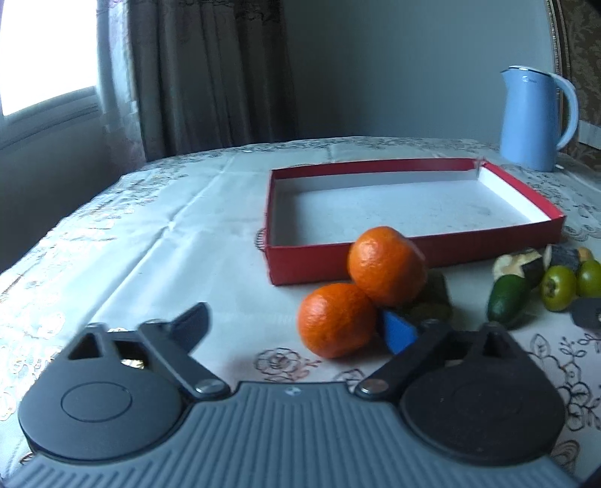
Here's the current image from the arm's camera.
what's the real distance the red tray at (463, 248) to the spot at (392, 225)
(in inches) About 3.4 in.
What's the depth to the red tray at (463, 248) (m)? It's roughly 0.193 m from the lens.
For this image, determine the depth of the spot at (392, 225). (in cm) The spot at (392, 225) sits about 26.8 cm away.
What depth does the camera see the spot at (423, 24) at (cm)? About 82.8 cm from the camera.
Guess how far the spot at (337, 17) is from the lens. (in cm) It's 97.5 cm away.
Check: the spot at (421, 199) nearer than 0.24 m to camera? no
